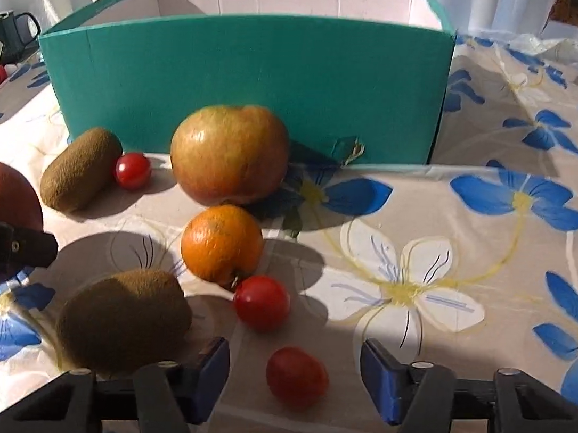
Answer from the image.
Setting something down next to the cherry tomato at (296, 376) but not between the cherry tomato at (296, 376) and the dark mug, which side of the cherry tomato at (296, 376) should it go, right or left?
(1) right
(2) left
1

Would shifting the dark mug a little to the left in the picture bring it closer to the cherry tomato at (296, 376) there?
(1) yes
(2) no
2

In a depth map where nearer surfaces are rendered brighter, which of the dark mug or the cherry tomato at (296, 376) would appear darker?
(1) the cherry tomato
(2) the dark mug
2

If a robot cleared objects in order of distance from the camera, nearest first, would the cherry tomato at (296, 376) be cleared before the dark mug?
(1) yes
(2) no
1

